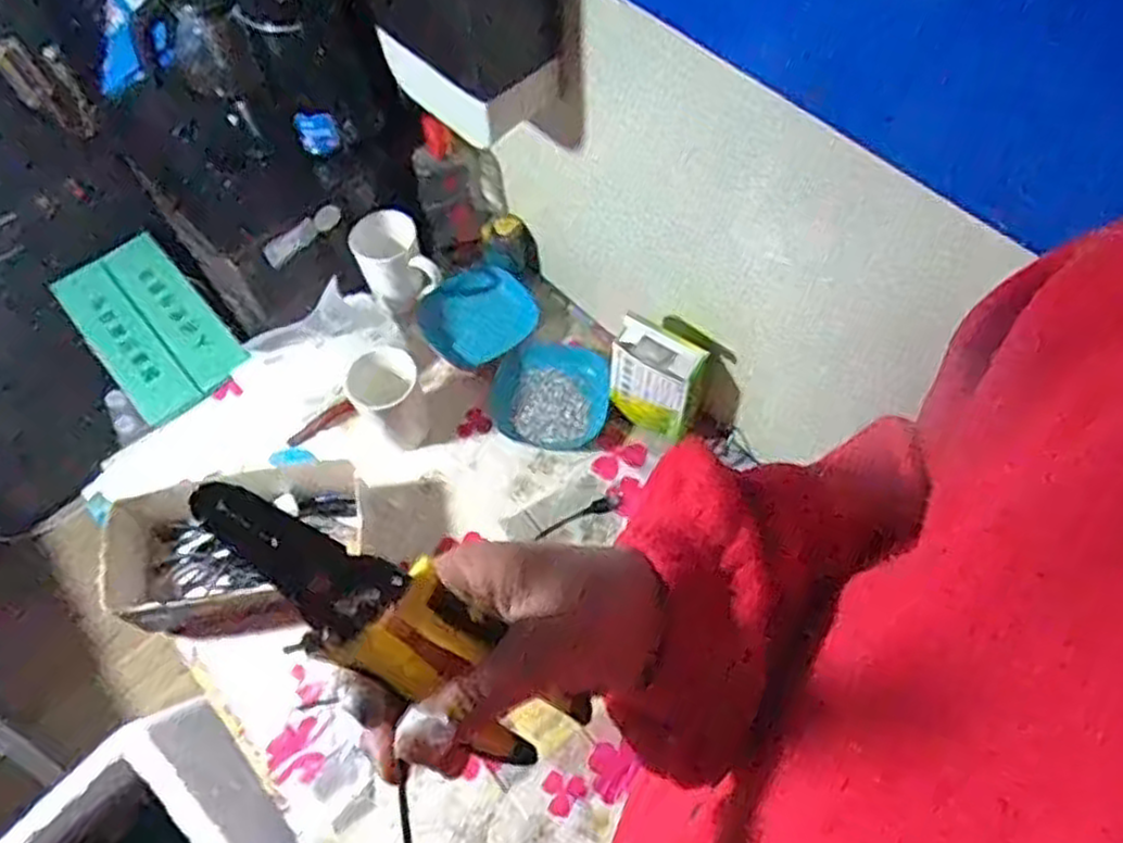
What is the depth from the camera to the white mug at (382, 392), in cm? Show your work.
Edges: (401, 348), (402, 449)
True span parallel to the image plane ≈ 12.0 cm
Apparent span = √((402 - 401)² + (449 - 348)²) = 101 px
Focal length ≈ 820 px
Depth = focal length · true span / apparent span = 820 · 12.0 / 101 = 97.4 cm
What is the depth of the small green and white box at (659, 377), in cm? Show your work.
Edges: (675, 333), (636, 426)
True span parallel to the image plane ≈ 11.5 cm
Apparent span = √((675 - 636)² + (426 - 333)²) = 101 px
Depth = focal length · true span / apparent span = 820 · 11.5 / 101 = 93.4 cm
